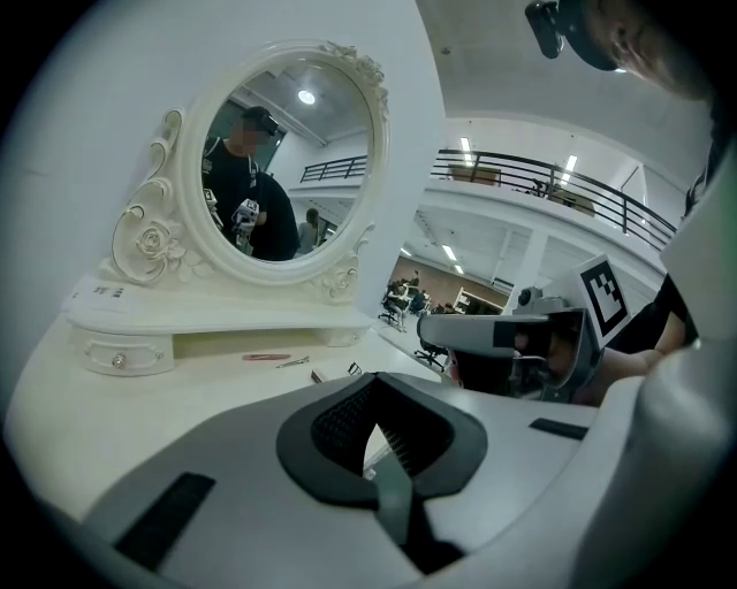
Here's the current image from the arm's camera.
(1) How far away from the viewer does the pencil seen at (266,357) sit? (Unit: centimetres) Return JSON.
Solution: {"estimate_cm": 35.1}
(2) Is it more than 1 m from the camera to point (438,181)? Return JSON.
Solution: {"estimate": true}
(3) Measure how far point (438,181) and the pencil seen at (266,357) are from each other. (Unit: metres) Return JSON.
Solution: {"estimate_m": 3.281}
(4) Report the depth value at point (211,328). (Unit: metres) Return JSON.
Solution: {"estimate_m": 0.232}
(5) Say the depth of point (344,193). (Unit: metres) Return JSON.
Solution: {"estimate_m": 3.859}
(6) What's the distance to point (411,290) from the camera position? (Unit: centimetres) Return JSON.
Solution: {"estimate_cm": 455.4}
